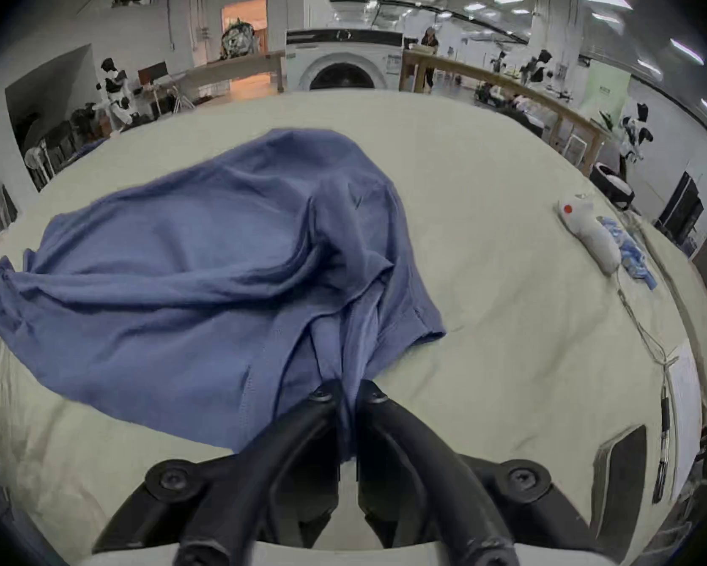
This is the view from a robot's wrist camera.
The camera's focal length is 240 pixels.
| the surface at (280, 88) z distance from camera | 113.8cm |
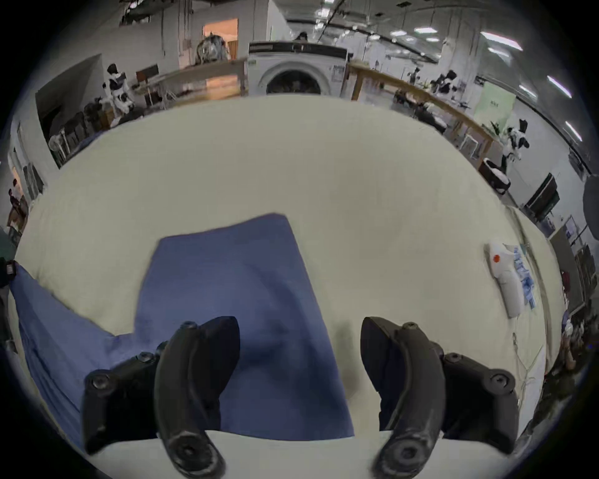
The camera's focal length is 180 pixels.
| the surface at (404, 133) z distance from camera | 40.7cm |
